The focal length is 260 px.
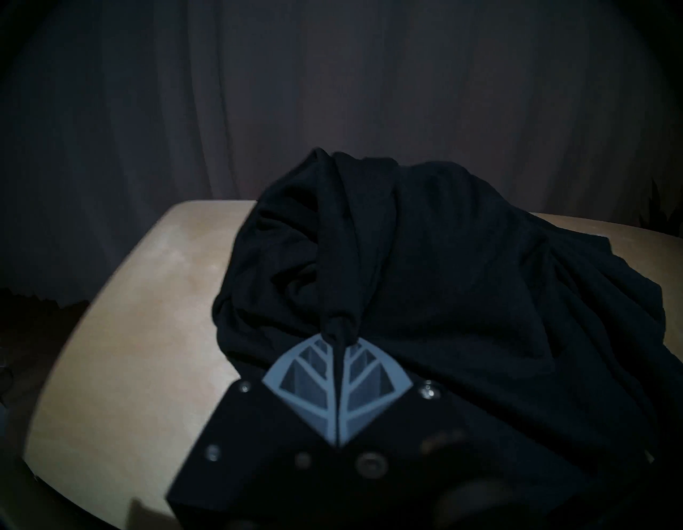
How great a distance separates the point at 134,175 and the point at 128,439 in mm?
914

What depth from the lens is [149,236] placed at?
0.207 meters

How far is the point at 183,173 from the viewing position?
0.728 m

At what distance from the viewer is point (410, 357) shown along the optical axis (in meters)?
0.115

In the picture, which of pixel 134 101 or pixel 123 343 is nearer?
pixel 123 343

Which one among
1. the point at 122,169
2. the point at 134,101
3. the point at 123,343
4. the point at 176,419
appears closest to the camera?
the point at 176,419

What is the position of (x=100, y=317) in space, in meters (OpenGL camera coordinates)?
(-0.144, -0.033, -0.136)

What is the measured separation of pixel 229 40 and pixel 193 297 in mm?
700

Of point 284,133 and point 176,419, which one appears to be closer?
point 176,419

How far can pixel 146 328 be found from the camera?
134 mm

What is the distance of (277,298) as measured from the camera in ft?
0.446

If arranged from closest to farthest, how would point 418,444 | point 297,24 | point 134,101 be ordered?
point 418,444 < point 297,24 < point 134,101

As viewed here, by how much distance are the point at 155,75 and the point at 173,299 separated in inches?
30.37

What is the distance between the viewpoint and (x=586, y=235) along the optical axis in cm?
23.3

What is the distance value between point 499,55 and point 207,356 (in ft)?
3.108

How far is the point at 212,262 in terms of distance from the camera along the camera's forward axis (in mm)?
183

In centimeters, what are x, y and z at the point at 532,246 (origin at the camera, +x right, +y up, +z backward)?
(14.5, 1.3, -17.9)

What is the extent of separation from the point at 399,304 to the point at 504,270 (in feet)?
0.243

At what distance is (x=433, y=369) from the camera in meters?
0.111

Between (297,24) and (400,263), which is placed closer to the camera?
(400,263)

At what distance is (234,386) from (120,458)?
2.81 inches

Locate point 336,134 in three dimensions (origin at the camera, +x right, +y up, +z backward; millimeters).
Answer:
(-4, 369, -719)

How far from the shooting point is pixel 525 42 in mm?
560
